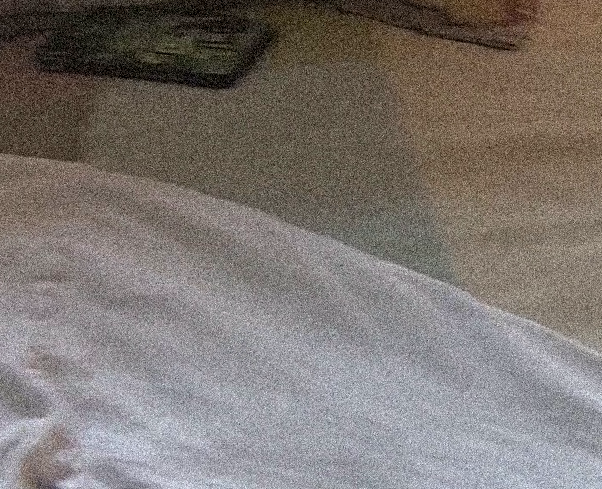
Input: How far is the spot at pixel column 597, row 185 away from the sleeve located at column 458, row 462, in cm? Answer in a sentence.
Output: It comes to 17.0 cm.
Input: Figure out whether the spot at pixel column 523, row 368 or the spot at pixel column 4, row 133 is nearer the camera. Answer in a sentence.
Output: The nearer one is the spot at pixel column 523, row 368.
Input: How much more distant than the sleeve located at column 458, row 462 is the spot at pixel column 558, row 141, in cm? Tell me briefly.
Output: About 12.7 cm.
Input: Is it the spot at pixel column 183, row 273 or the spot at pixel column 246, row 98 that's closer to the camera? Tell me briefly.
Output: the spot at pixel column 183, row 273
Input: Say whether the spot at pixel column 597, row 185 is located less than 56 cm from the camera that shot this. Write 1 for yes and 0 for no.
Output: 1
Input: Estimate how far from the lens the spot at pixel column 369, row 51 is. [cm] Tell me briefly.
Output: 39.8 cm, roughly.
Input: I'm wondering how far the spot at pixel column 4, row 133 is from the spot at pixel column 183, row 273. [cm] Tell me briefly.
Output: Around 19.5 cm, point to point.
